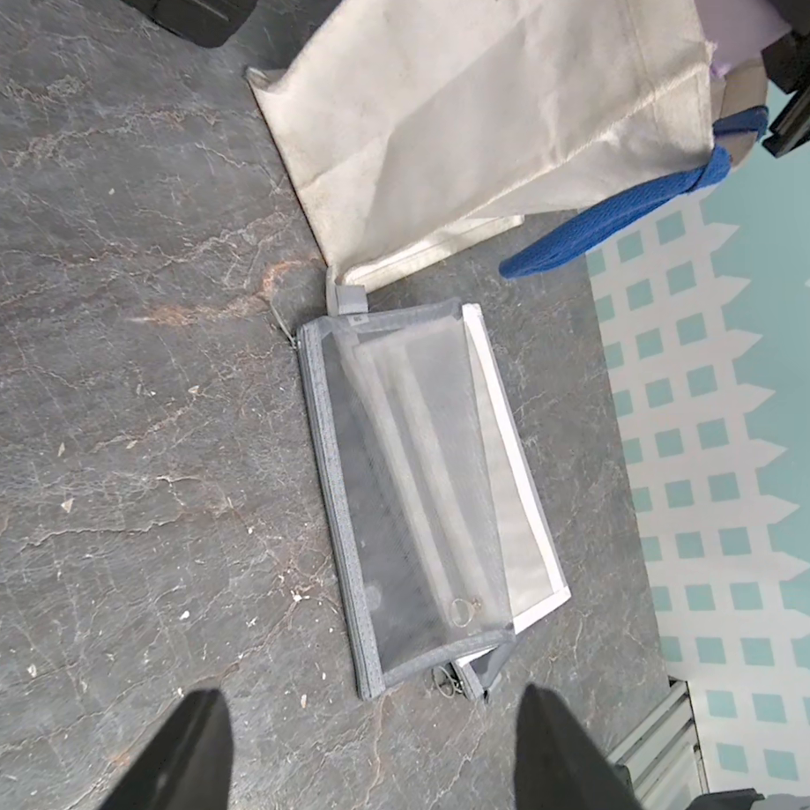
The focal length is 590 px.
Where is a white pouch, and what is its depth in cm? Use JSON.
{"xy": [493, 92], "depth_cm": 33.4}
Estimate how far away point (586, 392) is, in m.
0.69
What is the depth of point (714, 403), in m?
0.70
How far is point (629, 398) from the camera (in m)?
0.77
